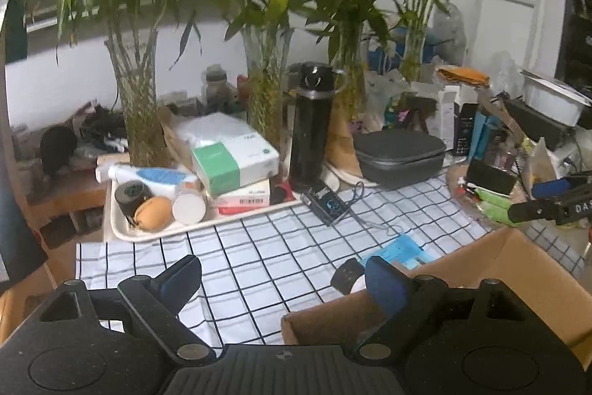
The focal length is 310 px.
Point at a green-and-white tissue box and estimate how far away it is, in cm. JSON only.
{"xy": [229, 165], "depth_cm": 50.0}
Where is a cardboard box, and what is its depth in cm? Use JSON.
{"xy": [505, 254], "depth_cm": 26.2}
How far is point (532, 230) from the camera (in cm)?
50.2
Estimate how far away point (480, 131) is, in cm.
67.1
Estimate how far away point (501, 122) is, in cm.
60.8
